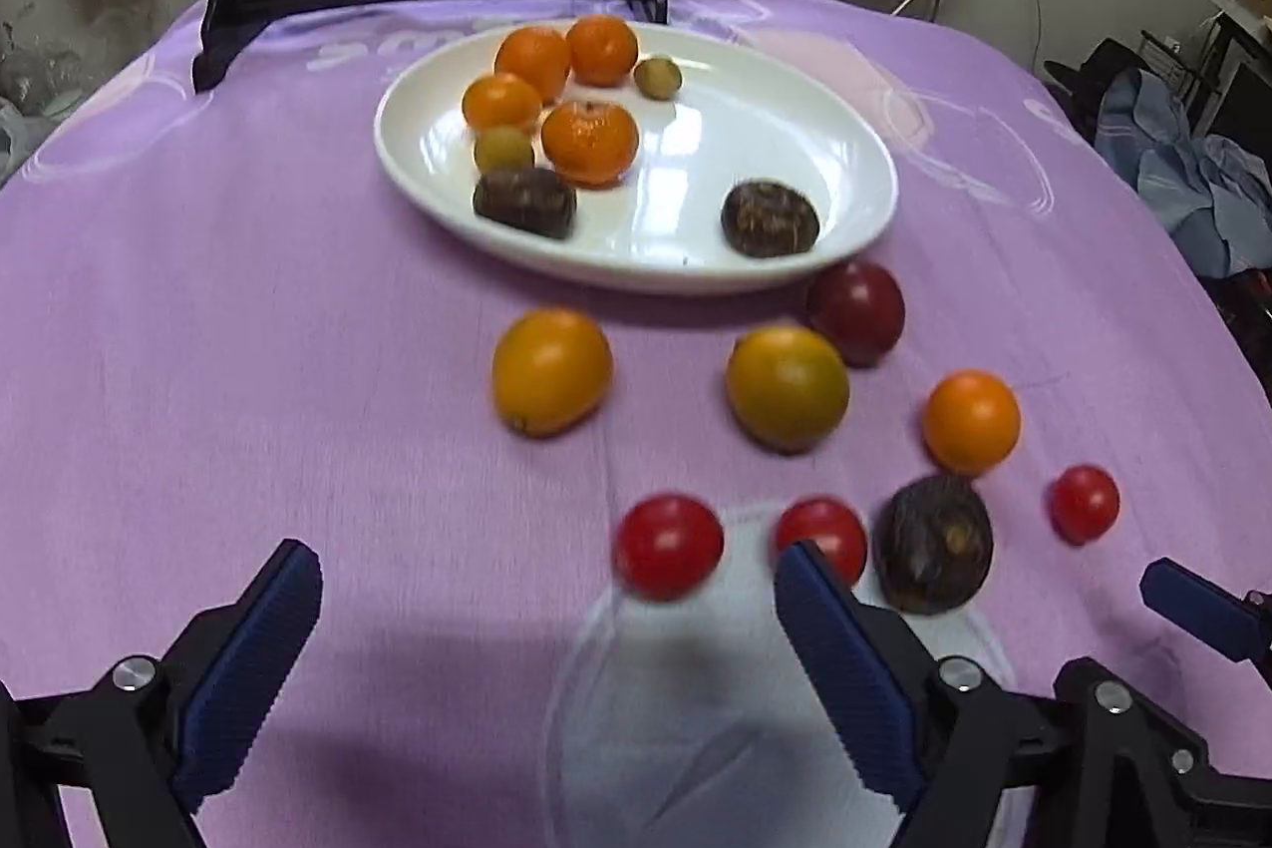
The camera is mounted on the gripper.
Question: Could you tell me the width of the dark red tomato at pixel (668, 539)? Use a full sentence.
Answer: The span of the dark red tomato at pixel (668, 539) from edge to edge is 3.0 centimetres.

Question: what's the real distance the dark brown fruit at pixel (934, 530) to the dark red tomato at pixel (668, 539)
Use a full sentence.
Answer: Measured point to point, the dark brown fruit at pixel (934, 530) and the dark red tomato at pixel (668, 539) are 8.5 centimetres apart.

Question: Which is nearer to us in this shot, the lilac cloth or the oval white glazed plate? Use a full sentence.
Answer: For the lilac cloth versus the oval white glazed plate, closer to the camera is the lilac cloth.

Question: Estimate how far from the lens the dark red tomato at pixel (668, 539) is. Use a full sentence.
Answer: The image puts the dark red tomato at pixel (668, 539) at a depth of 15.1 centimetres.

